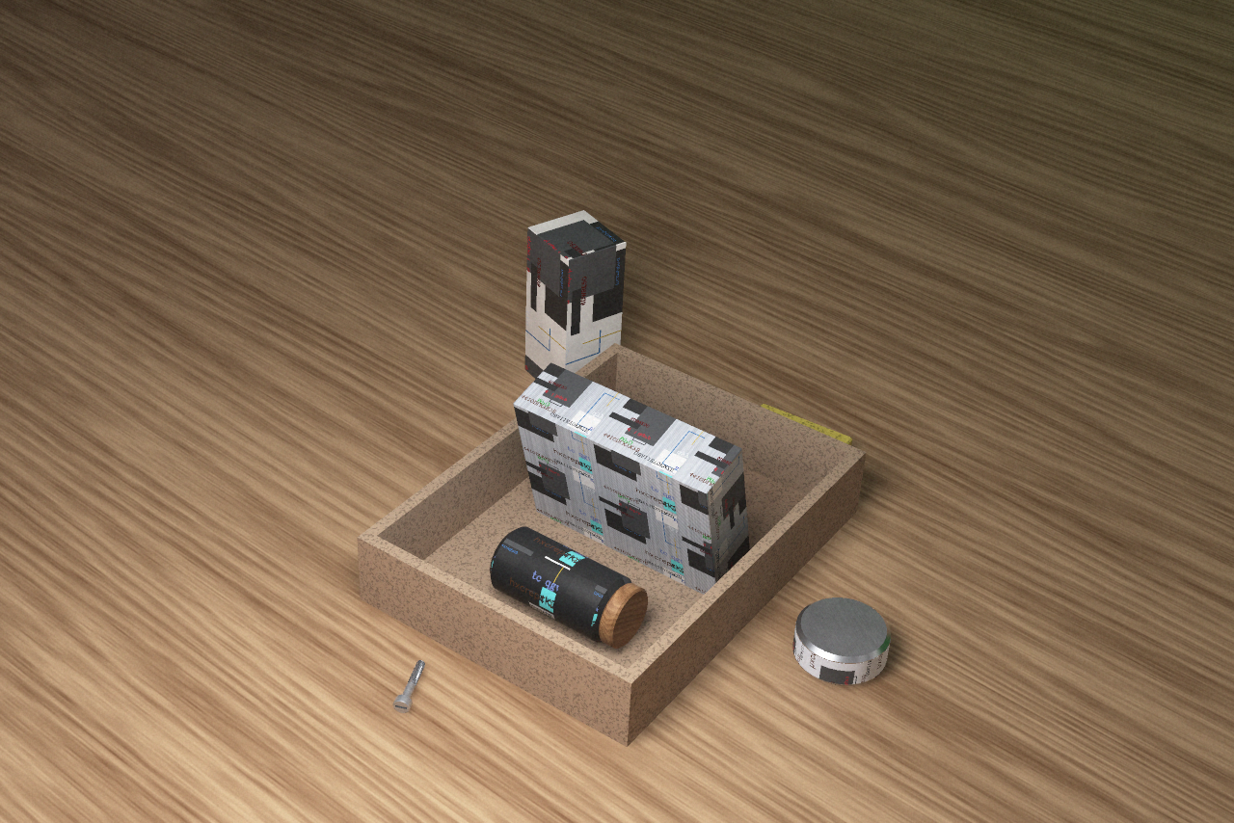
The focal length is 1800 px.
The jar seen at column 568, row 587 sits 1.60 metres from the camera.
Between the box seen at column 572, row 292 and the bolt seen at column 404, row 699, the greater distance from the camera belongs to the box.
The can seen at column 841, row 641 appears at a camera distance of 1.59 metres.
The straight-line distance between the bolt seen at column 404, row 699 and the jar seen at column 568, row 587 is 0.18 metres.
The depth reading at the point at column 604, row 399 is 1.64 metres.
